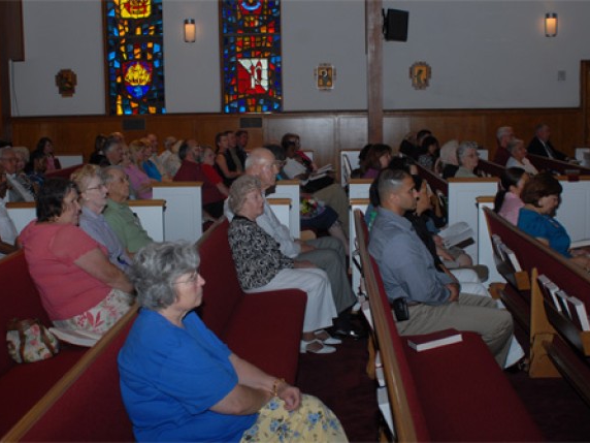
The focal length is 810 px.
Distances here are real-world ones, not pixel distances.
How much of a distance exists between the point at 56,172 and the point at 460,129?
8124mm

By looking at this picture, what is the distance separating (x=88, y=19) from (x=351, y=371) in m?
11.2

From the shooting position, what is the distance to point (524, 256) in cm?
437

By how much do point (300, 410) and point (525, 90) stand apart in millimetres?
12418

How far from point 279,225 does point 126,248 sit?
3.23 feet

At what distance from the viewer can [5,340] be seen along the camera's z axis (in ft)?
11.1

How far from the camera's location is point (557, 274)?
374 cm

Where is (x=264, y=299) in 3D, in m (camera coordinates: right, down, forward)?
(-0.17, 0.45, 4.65)

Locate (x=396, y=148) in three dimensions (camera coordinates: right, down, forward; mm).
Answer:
(1801, -1298, 14377)

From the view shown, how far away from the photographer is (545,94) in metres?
14.2

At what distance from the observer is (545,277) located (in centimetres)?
383

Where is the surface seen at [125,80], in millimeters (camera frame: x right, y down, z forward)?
(-2994, -2494, 14309)

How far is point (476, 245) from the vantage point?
6.44 metres

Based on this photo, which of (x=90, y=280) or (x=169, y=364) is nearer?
(x=169, y=364)

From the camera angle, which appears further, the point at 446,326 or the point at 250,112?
the point at 250,112

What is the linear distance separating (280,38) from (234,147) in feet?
13.1

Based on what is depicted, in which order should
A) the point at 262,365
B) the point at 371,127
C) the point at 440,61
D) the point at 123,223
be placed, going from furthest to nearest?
the point at 440,61 > the point at 371,127 > the point at 123,223 > the point at 262,365

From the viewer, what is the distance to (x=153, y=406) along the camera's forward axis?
2488mm

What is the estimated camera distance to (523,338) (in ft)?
16.3

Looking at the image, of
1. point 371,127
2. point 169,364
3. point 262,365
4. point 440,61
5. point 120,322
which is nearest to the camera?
point 169,364

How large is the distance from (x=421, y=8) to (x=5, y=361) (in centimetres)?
1190

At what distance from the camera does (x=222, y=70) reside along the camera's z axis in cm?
1414

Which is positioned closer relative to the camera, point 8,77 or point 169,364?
point 169,364
